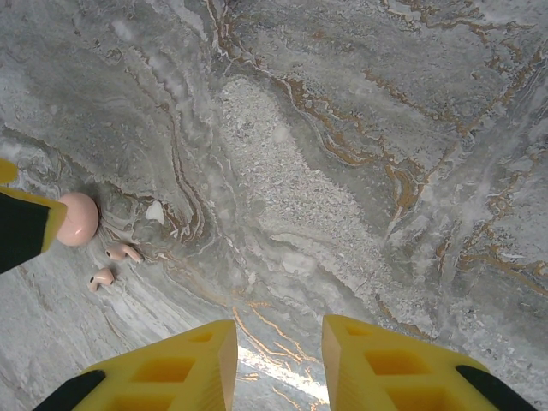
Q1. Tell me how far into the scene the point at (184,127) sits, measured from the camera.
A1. 27.7 cm from the camera.

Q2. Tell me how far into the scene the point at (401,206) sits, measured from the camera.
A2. 20.6 cm from the camera.

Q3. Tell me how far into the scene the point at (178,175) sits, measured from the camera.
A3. 27.7 cm from the camera.

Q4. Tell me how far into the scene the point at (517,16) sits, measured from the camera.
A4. 18.7 cm from the camera.

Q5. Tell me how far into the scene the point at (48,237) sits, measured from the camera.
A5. 24.1 cm from the camera.

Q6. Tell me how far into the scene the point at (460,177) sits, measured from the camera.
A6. 19.4 cm from the camera.

